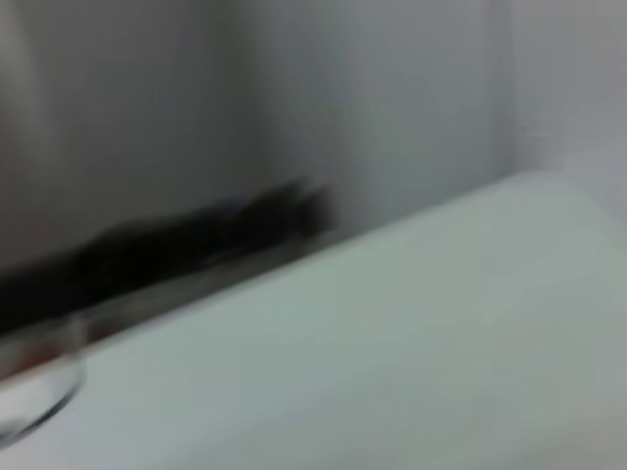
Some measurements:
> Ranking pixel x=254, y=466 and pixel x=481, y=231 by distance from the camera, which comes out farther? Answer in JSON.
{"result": "pixel x=481, y=231"}
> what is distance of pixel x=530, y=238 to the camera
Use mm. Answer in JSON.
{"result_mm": 815}
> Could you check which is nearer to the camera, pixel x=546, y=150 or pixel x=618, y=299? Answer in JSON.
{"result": "pixel x=618, y=299"}
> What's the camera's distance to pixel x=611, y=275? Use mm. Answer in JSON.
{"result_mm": 745}
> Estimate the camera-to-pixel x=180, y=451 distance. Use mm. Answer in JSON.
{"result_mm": 694}
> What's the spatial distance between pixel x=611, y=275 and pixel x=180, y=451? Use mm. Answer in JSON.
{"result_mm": 354}
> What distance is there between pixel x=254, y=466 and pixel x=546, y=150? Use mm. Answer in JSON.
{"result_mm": 389}
